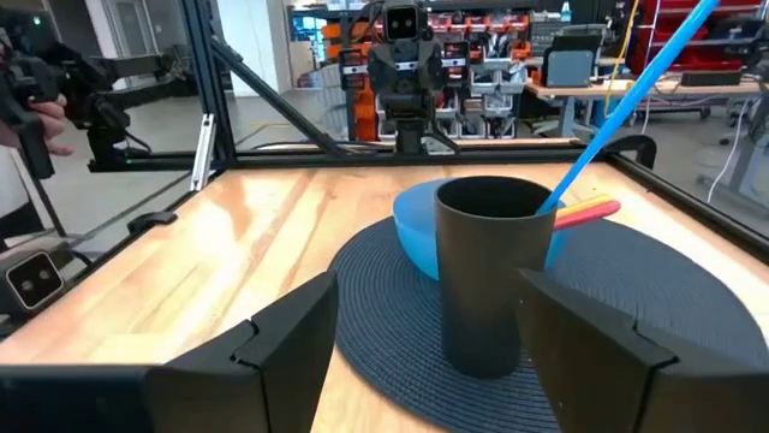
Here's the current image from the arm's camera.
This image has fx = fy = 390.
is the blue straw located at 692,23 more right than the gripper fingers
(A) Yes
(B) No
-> A
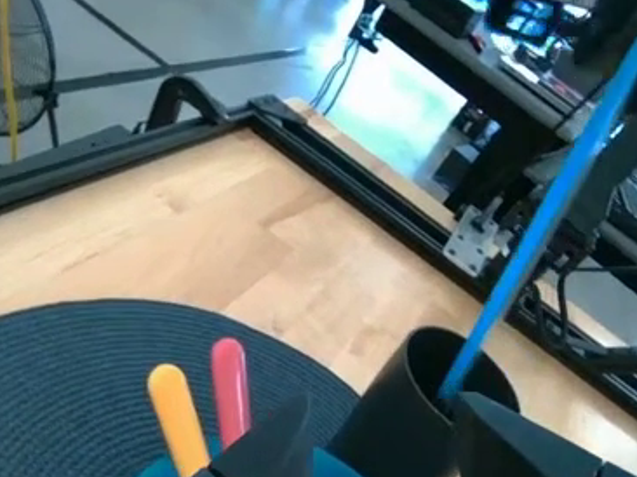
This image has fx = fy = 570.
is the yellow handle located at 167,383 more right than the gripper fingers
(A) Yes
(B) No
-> B
